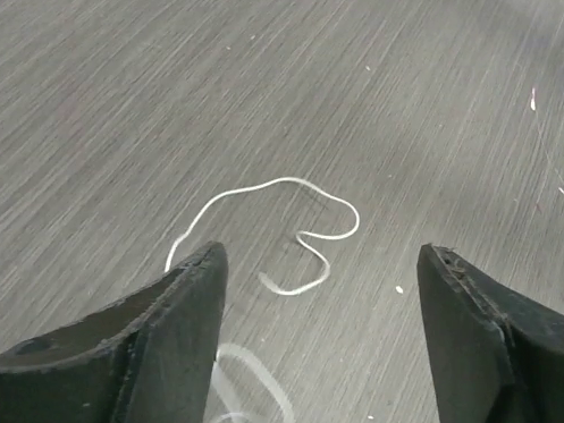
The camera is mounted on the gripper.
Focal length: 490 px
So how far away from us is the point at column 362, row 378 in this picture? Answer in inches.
Around 11.6 inches.
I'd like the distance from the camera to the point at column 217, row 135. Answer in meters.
About 0.323 meters.
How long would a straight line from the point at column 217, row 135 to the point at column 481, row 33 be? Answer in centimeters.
Estimated: 27.4 centimeters.
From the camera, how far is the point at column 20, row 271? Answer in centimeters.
Depth: 26.8 centimeters.
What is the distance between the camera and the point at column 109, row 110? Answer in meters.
Depth: 0.309 meters.
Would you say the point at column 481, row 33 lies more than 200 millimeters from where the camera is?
yes
